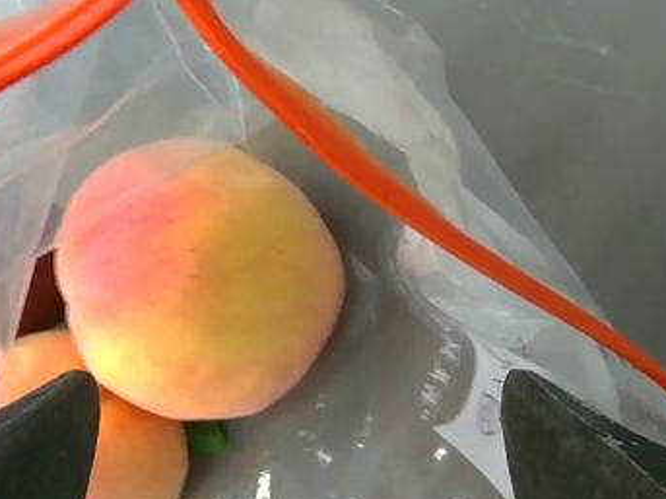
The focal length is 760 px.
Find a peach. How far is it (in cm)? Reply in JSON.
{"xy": [199, 268], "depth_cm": 19.3}
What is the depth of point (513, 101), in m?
0.212
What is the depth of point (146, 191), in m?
0.203
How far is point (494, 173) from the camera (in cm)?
21.2
